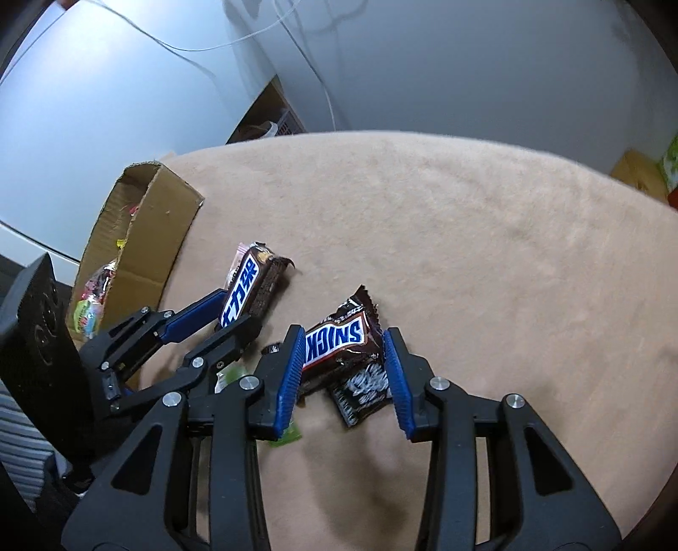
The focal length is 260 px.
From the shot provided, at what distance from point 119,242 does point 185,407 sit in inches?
13.17

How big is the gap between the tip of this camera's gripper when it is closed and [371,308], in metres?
0.021

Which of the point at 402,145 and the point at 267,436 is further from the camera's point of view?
the point at 402,145

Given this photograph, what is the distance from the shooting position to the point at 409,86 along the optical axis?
19.09 inches

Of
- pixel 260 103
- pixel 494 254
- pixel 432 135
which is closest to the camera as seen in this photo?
pixel 494 254

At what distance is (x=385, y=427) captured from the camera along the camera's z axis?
4.86 inches

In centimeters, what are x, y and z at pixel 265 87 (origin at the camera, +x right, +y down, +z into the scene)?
(-21.0, -49.7, 57.2)

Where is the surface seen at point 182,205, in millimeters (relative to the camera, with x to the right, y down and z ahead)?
(-153, -60, 210)

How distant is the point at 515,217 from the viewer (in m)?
0.133

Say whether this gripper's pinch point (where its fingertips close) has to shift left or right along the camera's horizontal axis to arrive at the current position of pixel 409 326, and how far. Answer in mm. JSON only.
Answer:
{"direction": "right", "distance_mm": 36}

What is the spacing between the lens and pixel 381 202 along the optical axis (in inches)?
6.54

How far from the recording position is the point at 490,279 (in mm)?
130

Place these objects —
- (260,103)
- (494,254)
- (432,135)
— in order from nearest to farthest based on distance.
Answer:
1. (494,254)
2. (432,135)
3. (260,103)

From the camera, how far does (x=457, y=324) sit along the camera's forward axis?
129 mm

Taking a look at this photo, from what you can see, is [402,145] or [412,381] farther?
[402,145]

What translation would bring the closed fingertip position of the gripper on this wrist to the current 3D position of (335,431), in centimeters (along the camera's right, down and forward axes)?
(-0.5, 5.8, 0.1)

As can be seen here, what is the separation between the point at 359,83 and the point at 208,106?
35.8 centimetres

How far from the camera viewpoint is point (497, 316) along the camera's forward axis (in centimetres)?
12.2

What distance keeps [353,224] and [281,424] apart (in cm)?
12.8

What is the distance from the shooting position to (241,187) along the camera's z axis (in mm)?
216

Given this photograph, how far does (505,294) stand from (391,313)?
6.7 cm

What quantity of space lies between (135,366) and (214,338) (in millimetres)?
71

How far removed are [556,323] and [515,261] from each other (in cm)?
4.5

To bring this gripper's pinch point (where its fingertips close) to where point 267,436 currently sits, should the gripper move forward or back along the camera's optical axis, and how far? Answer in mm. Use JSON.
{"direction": "back", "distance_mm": 66}

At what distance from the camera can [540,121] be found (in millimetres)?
398

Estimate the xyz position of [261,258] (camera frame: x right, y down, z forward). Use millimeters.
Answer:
(-49, -6, 154)

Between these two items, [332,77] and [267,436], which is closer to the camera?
[267,436]
